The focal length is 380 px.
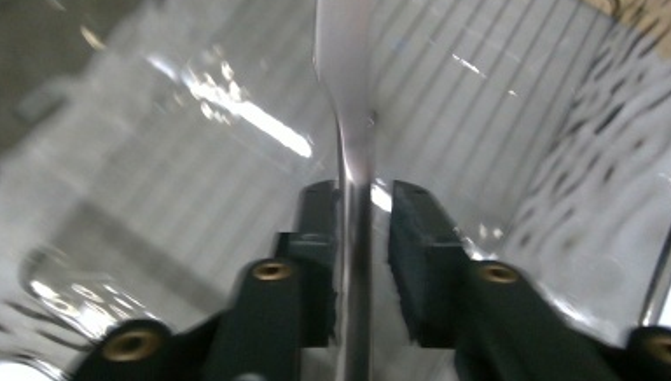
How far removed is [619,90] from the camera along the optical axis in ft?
0.47

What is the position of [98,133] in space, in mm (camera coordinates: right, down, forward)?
(-97, -23, 151)

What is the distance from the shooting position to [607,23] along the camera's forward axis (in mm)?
183

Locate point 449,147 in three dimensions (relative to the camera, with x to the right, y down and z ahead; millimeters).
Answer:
(48, -18, 162)

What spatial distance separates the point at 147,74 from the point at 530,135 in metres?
0.17

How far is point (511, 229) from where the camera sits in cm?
15.6

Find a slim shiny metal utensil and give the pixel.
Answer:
(350, 149)

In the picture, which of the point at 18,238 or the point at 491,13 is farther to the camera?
the point at 491,13

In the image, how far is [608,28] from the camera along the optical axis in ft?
0.60

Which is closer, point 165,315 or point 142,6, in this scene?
point 165,315

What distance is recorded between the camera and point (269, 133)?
157 millimetres

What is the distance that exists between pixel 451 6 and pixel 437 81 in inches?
1.62

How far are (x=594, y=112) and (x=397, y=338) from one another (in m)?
0.12

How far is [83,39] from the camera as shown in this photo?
0.522ft

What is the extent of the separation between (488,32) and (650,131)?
0.284ft

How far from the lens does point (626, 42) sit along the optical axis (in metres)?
0.16

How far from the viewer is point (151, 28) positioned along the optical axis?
163mm

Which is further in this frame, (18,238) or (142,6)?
(142,6)
